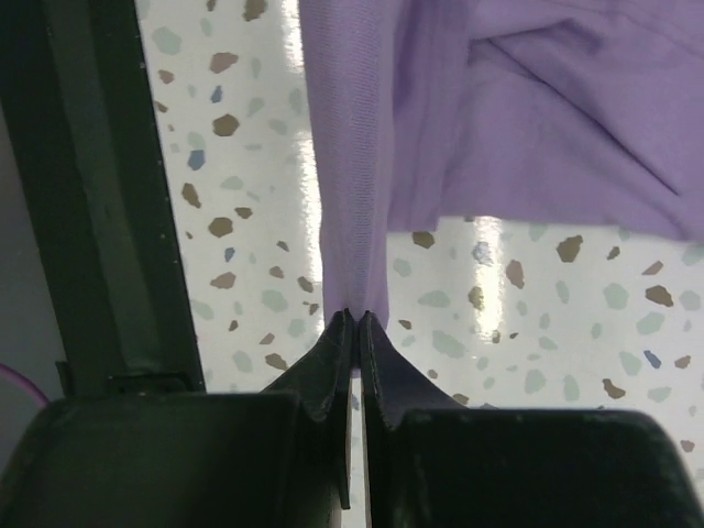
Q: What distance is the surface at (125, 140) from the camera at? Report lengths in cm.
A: 30.3
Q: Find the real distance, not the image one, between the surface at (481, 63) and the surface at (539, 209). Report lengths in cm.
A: 10.0
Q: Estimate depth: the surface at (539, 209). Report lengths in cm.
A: 28.4
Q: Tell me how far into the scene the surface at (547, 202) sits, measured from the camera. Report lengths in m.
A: 0.282
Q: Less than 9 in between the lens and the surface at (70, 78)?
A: No
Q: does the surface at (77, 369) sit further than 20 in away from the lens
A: No
